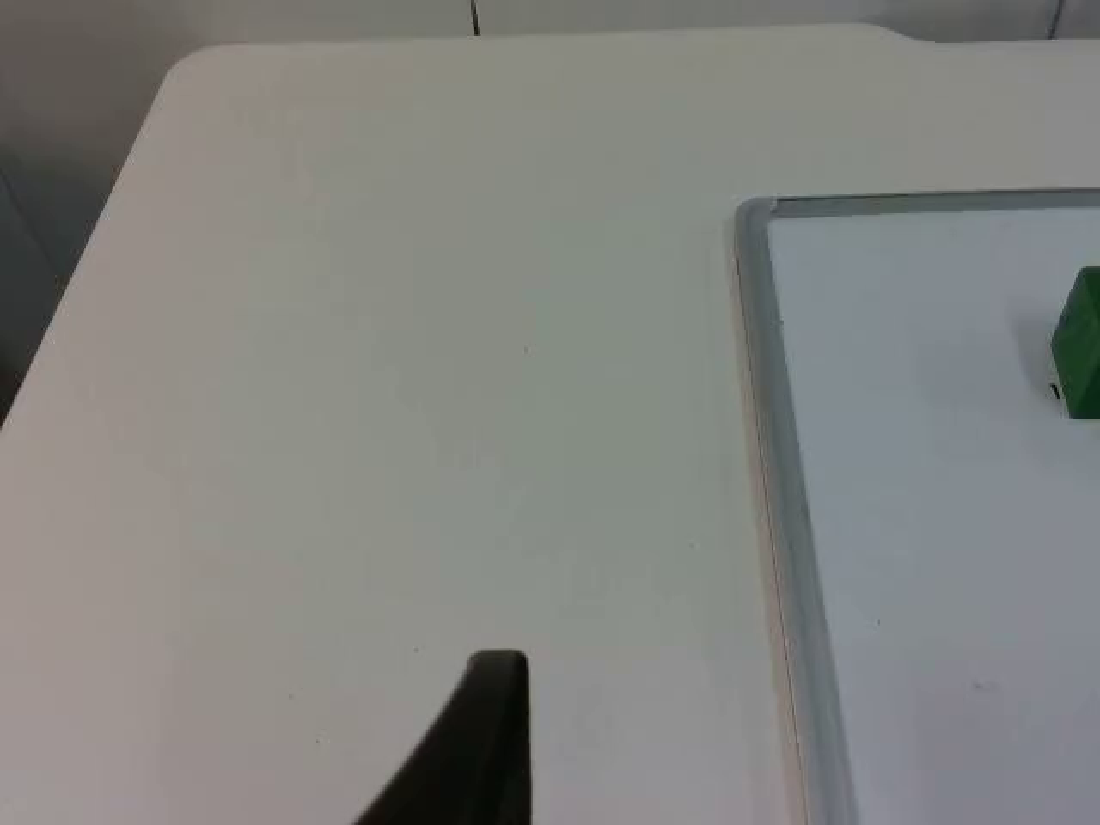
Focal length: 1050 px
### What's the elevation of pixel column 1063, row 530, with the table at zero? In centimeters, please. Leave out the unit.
0.0

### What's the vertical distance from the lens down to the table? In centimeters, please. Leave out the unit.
37.7

